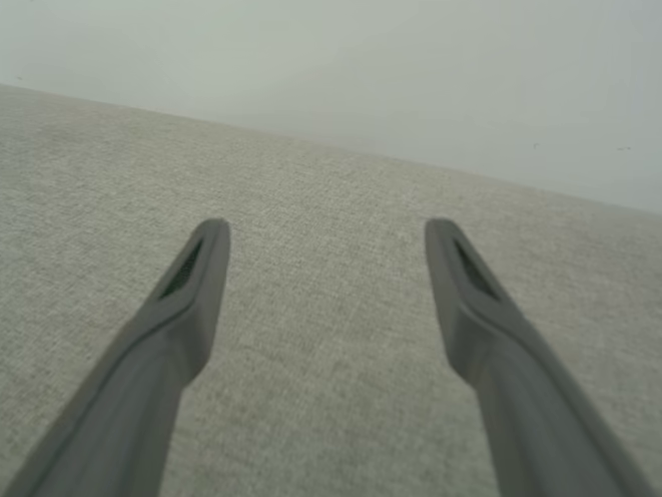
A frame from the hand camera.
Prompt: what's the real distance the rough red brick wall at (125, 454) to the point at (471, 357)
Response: rough red brick wall not visible

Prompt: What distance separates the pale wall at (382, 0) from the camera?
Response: approximately 42.7 centimeters

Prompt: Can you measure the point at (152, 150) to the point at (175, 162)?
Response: approximately 2.7 centimeters

